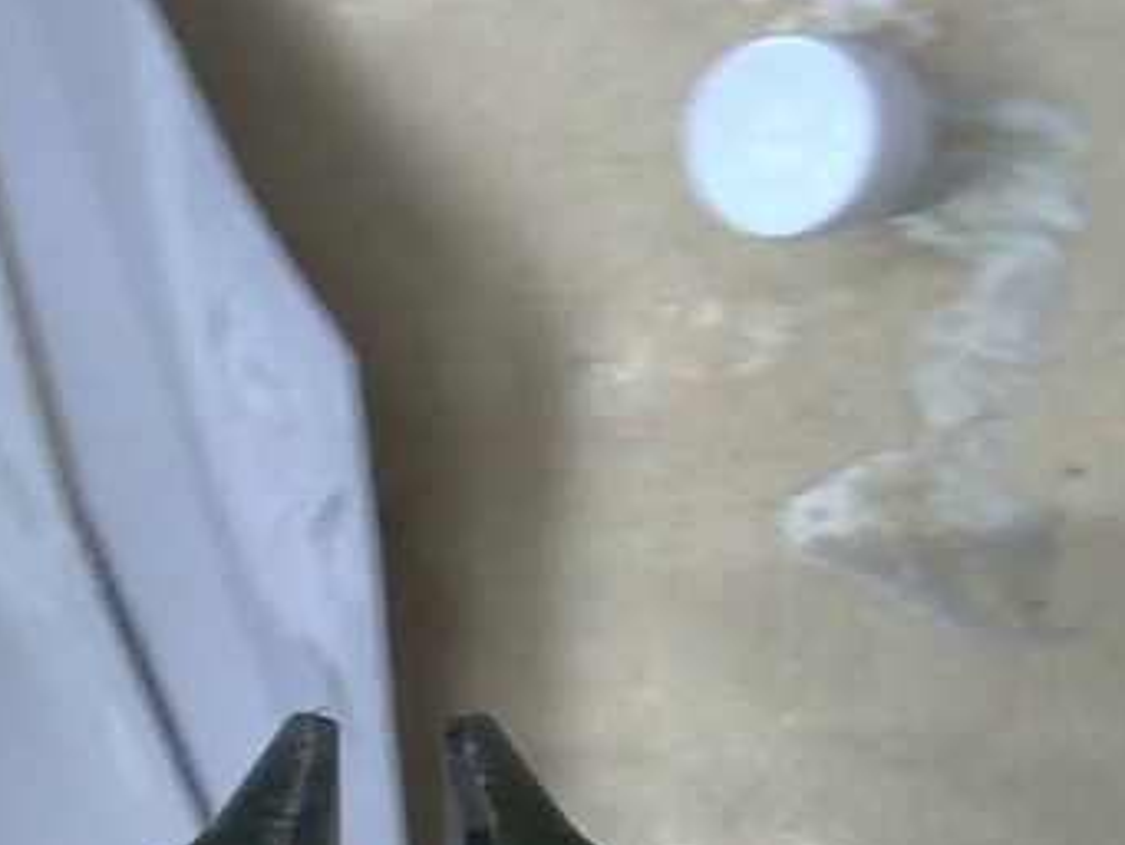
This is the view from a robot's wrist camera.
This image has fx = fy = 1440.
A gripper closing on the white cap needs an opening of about 1.0 in.
